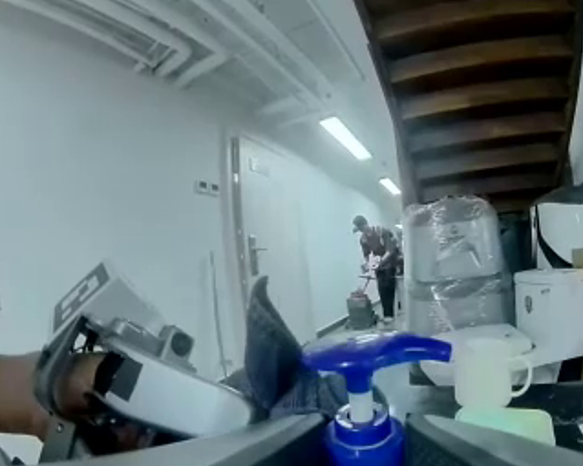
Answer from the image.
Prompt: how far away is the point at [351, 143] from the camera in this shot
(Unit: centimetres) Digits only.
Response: 310.6

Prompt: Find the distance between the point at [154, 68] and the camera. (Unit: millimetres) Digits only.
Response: 1803

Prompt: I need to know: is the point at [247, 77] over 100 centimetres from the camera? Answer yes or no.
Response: yes

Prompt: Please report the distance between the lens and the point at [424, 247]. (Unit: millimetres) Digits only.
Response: 1275

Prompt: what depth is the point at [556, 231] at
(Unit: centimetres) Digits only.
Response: 89.9

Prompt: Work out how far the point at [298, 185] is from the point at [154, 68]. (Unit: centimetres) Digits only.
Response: 173.4

